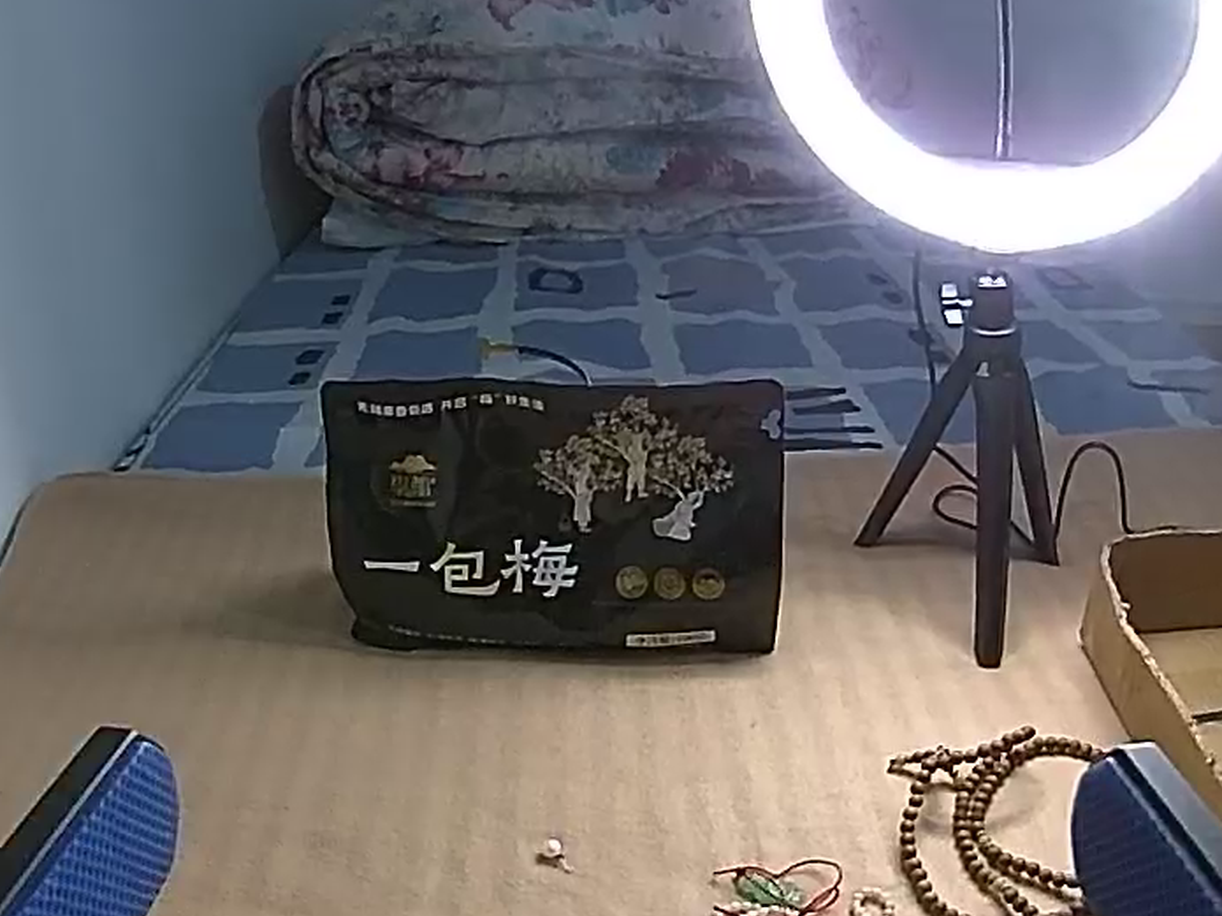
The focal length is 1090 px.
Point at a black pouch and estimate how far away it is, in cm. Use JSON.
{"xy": [494, 514], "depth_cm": 55.2}
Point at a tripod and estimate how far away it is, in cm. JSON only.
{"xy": [992, 364], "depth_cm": 54.9}
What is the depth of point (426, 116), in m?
1.21
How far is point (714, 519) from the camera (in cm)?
54.4
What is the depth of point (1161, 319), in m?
1.05
